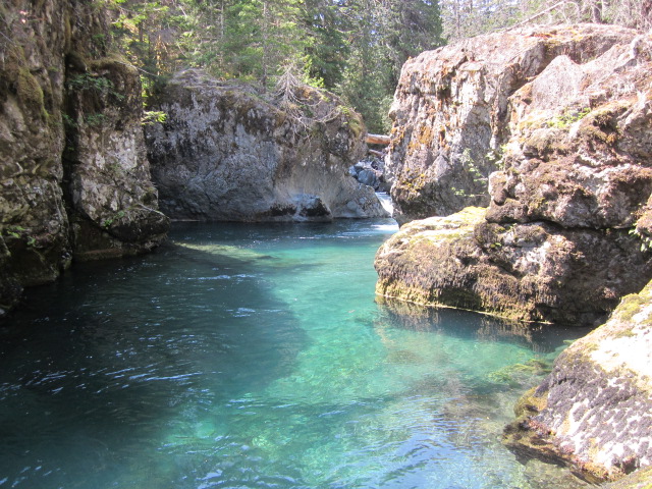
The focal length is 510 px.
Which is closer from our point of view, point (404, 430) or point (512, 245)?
point (404, 430)

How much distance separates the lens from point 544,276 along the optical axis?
7.86 meters

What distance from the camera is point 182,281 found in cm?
1132

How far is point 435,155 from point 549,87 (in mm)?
4993

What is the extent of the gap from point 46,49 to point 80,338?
7.31 meters

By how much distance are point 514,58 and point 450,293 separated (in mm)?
6347

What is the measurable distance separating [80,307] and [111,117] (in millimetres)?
6519

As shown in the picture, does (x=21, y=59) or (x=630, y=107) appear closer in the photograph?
(x=630, y=107)

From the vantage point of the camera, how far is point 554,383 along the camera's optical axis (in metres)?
4.88

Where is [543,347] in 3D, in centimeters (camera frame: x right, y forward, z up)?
(310, 722, -147)

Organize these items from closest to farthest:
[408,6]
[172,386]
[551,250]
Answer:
1. [172,386]
2. [551,250]
3. [408,6]

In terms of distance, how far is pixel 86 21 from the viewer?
44.3 feet

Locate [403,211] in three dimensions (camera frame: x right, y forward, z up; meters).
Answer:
(2.49, 16.20, 1.06)

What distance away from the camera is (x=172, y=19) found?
2438cm

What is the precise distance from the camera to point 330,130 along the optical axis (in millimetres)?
24547

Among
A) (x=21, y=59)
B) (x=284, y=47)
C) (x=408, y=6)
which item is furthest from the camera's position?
(x=408, y=6)

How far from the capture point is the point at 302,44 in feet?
87.1

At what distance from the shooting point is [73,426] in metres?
5.09

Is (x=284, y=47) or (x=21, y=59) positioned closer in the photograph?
(x=21, y=59)

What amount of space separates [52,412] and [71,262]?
8.45 meters

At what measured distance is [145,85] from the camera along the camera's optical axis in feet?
69.4

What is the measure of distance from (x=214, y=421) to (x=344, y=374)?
73.1 inches

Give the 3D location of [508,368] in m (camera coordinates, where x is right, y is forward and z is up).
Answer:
(2.34, 6.50, -1.59)
